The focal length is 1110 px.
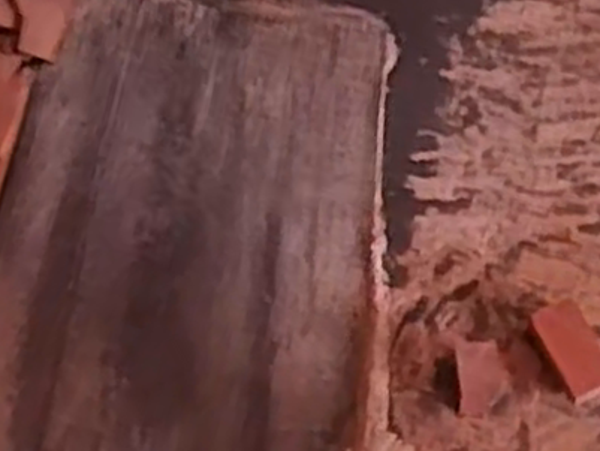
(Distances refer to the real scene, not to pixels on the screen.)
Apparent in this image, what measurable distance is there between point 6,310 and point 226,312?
123 millimetres

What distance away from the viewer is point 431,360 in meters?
0.605

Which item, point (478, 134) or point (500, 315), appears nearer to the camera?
point (500, 315)

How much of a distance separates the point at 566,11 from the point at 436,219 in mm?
181

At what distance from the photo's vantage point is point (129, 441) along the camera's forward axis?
597 millimetres

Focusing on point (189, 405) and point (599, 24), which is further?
point (599, 24)

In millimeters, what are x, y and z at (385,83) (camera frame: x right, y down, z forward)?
(54, -90, 702)

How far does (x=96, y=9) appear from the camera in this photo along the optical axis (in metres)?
0.746

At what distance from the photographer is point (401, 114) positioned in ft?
2.263

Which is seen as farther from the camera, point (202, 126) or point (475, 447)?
point (202, 126)

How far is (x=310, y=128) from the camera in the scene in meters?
0.689

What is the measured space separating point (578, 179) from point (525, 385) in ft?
0.450

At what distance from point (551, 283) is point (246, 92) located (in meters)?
0.228

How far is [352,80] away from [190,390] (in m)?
0.224

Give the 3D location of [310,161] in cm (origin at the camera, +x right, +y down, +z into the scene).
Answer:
(0.7, -3.9, 67.6)

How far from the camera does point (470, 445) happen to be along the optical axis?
1.907 ft

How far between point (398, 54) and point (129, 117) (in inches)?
6.86

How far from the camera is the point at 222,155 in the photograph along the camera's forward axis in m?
0.686

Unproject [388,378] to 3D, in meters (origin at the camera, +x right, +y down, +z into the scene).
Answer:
(0.048, 0.082, 0.601)

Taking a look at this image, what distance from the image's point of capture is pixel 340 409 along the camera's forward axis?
0.595 metres

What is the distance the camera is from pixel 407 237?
0.645 metres
